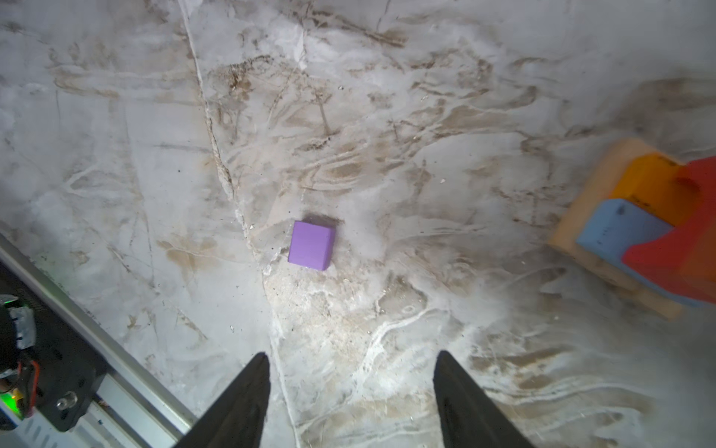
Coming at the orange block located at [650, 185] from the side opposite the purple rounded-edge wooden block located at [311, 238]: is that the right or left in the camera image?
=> right
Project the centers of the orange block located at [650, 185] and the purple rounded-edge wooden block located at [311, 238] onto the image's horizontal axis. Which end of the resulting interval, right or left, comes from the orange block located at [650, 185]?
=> right
